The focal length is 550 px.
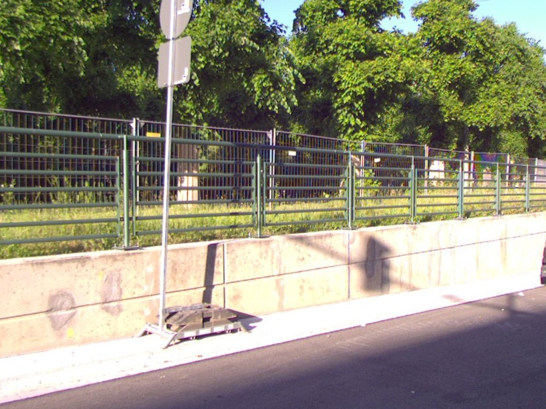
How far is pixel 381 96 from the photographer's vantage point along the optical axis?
2012 cm

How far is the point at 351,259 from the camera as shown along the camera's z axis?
8.56 metres

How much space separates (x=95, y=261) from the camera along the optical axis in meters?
5.57

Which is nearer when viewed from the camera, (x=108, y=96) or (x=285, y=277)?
(x=285, y=277)

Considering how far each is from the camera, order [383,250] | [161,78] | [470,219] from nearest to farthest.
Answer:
[161,78], [383,250], [470,219]

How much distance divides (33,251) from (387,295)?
5442 millimetres

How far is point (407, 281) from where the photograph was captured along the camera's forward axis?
9666 mm

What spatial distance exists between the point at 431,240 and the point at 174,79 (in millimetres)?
6337

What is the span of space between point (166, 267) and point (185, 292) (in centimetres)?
61

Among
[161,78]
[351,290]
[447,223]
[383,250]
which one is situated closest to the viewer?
[161,78]

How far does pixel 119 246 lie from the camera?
5971mm

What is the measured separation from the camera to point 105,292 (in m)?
5.65

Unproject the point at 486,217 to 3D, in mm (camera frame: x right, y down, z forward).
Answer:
(4599, 272, 11897)

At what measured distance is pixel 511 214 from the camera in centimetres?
1279

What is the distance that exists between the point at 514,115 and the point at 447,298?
22073 millimetres

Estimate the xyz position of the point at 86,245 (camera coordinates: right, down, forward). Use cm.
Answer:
(-218, 47, 637)

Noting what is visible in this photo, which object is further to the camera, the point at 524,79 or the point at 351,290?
the point at 524,79

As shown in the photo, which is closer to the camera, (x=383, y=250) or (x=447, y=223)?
(x=383, y=250)

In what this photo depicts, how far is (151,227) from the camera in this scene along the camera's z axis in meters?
7.64

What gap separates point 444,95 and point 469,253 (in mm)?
14123

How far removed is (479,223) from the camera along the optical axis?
38.4 feet

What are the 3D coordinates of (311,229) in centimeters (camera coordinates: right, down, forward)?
(59, 37, 833)

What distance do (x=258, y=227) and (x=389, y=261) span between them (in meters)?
2.86
